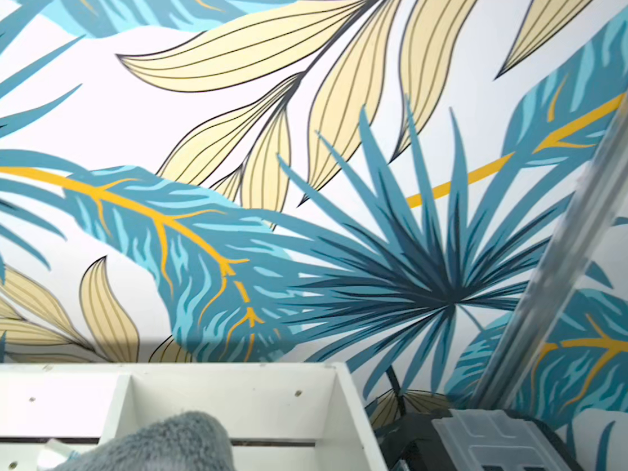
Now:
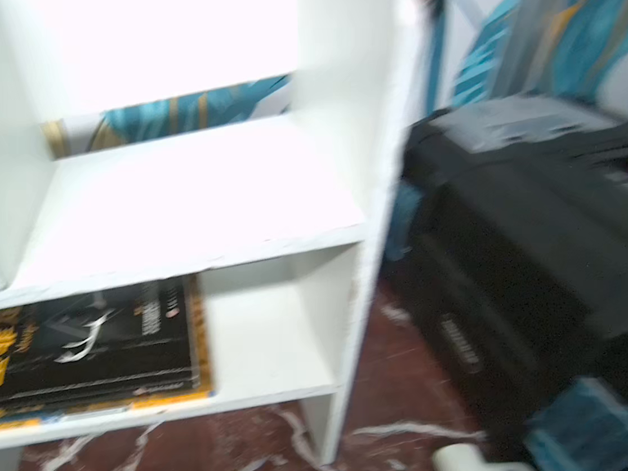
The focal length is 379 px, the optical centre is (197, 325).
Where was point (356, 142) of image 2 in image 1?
out of view
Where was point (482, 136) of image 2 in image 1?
[469, 456]
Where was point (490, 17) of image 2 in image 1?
[491, 325]
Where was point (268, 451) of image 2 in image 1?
out of view
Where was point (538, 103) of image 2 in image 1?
[517, 429]
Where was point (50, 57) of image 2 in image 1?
[159, 412]
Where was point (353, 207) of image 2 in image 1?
out of view
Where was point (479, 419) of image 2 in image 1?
out of view
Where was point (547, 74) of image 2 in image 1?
[535, 381]
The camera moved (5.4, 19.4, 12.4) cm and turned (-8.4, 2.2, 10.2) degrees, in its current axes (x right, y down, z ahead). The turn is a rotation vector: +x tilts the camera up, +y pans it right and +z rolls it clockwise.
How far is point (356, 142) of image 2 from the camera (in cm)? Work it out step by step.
Match in image 1: out of view, so can't triangulate
Depth ~ 18.8 cm
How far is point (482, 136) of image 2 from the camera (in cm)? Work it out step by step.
Match in image 1: (469, 456)
Lens distortion: small, but non-square pixels can throw off triangulation
Depth ~ 36.9 cm
